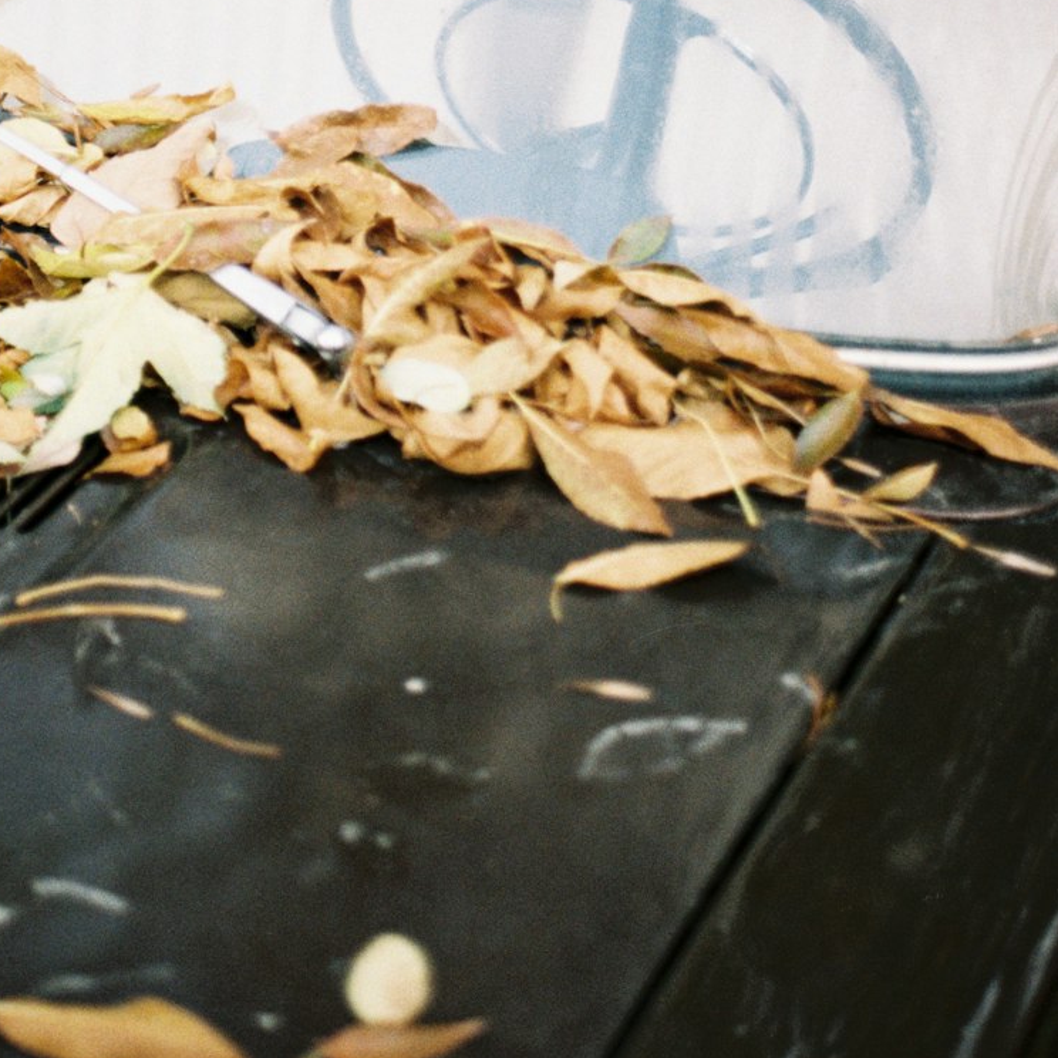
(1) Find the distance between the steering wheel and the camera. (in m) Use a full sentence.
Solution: From the viewpoint of this photo, the steering wheel is 1.56m away.
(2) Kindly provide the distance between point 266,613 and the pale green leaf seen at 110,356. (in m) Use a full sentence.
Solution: The distance from point 266,613 to the pale green leaf seen at 110,356 is 0.18m.
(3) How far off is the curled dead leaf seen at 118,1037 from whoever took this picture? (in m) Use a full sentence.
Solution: Relative to the camera, the curled dead leaf seen at 118,1037 sits at a depth of 1.17m.
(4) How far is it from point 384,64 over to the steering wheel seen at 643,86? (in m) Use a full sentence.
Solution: A string stretched from point 384,64 to the steering wheel seen at 643,86 would measure 0.15m.
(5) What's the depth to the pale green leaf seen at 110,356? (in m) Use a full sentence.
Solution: The pale green leaf seen at 110,356 sits 1.47m from the camera.
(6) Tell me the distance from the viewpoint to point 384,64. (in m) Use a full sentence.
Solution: Point 384,64 sits 1.60m from the camera.
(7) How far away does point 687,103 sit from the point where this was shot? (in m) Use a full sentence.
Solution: Looking through the camera, point 687,103 is about 1.55m away.
